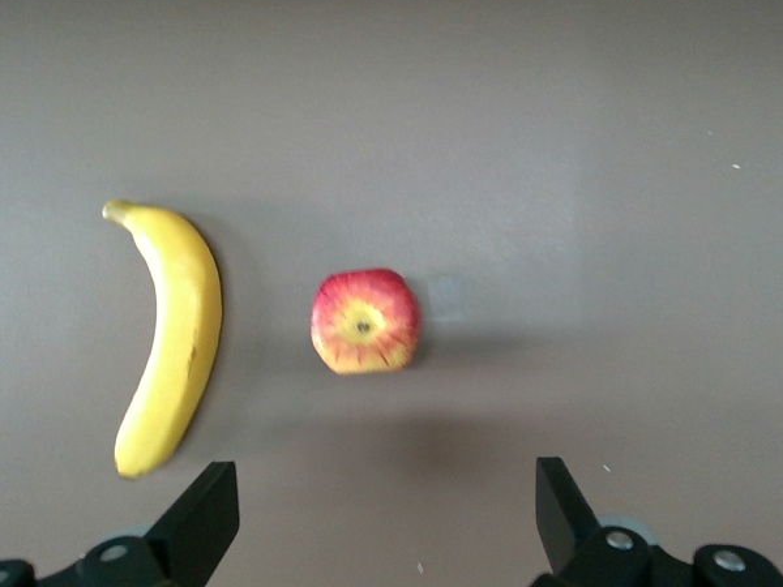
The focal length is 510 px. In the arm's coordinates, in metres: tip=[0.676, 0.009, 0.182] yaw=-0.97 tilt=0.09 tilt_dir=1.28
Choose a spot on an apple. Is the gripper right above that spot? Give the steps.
Apple: pixel (367, 309)
Spot straight below the gripper: (423, 364)
Gap right in the image ~ -0.030 m
Gap up in the image ~ 0.043 m
Image right, in the arm's axes = (cos(yaw), sin(yaw)) = (cos(-0.97), sin(-0.97)) = (0.565, -0.825)
Image up, in the arm's axes = (-sin(yaw), cos(yaw)) = (0.825, 0.565)
Move = gap right * image right + gap up * image up = -0.030 * (0.565, -0.825) + 0.043 * (0.825, 0.565) = (0.019, 0.049) m
Goal = tip + move = (0.676, 0.009) + (0.019, 0.049) = (0.695, 0.058) m
Length of the move = sqrt(0.019**2 + 0.049**2) = 0.053 m
Lined up (within 0.02 m)? 0.053 >= 0.02, so no
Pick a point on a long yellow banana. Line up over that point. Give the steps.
Long yellow banana: pixel (178, 257)
Spot straight below the gripper: (423, 364)
Gap right in the image ~ -0.159 m
Gap up in the image ~ 0.077 m
Image right, in the arm's axes = (cos(yaw), sin(yaw)) = (cos(-0.97), sin(-0.97)) = (0.565, -0.825)
Image up, in the arm's axes = (-sin(yaw), cos(yaw)) = (0.825, 0.565)
Move = gap right * image right + gap up * image up = -0.159 * (0.565, -0.825) + 0.077 * (0.825, 0.565) = (-0.026, 0.175) m
Goal = tip + move = (0.676, 0.009) + (-0.026, 0.175) = (0.650, 0.184) m
Length of the move = sqrt((-0.026)**2 + 0.175**2) = 0.177 m
Lined up to begin with (within 0.02 m)? 0.177 >= 0.02, so no
